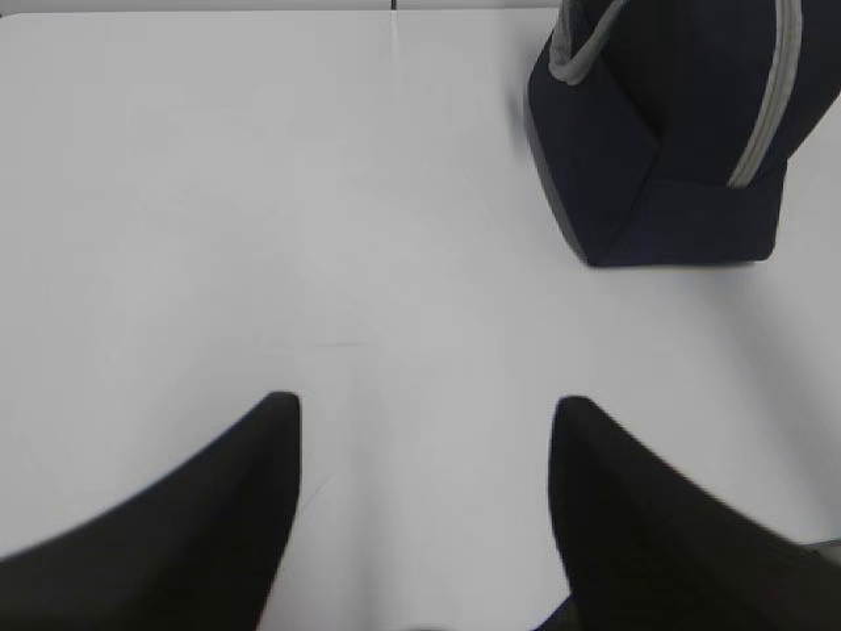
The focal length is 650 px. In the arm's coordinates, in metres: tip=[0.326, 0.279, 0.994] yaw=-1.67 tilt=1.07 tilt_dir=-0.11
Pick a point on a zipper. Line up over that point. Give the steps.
Zipper: pixel (745, 167)
Going straight down, the gripper lands: below the image
Gap right in the image ≈ 0.206 m
Gap up in the image ≈ 0.277 m
Image right, in the arm's axes = (cos(yaw), sin(yaw)) = (cos(-1.67), sin(-1.67)) = (-0.099, -0.995)
Image up, in the arm's axes = (-sin(yaw), cos(yaw)) = (0.995, -0.099)
Move = gap right × image right + gap up × image up = 0.206 × (-0.099, -0.995) + 0.277 × (0.995, -0.099) = (0.255, -0.232) m
New position = tip + move = (0.326, 0.279) + (0.255, -0.232) = (0.581, 0.047) m
Distance to move = √(0.255² + (-0.232)²) = 0.345 m
Already lined up (within 0.02 m)? 0.345 ≥ 0.02, so no
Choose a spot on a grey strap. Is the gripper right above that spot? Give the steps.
Grey strap: pixel (570, 69)
Going straight down, the gripper lands: below the image
Gap right in the image ≈ 0.110 m
Gap up in the image ≈ 0.383 m
Image right, in the arm's axes = (cos(yaw), sin(yaw)) = (cos(-1.67), sin(-1.67)) = (-0.099, -0.995)
Image up, in the arm's axes = (-sin(yaw), cos(yaw)) = (0.995, -0.099)
Move = gap right × image right + gap up × image up = 0.110 × (-0.099, -0.995) + 0.383 × (0.995, -0.099) = (0.370, -0.147) m
New position = tip + move = (0.326, 0.279) + (0.370, -0.147) = (0.696, 0.132) m
Distance to move = √(0.370² + (-0.147)²) = 0.398 m
Lined up (within 0.02 m)? 0.398 ≥ 0.02, so no
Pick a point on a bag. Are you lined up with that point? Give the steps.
Bag: pixel (673, 108)
Going straight down, the gripper lands: below the image
Gap right in the image ≈ 0.151 m
Gap up in the image ≈ 0.286 m
Image right, in the arm's axes = (cos(yaw), sin(yaw)) = (cos(-1.67), sin(-1.67)) = (-0.099, -0.995)
Image up, in the arm's axes = (-sin(yaw), cos(yaw)) = (0.995, -0.099)
Move = gap right × image right + gap up × image up = 0.151 × (-0.099, -0.995) + 0.286 × (0.995, -0.099) = (0.270, -0.179) m
New position = tip + move = (0.326, 0.279) + (0.270, -0.179) = (0.596, 0.100) m
Distance to move = √(0.270² + (-0.179)²) = 0.324 m
Lined up (within 0.02 m)? 0.324 ≥ 0.02, so no
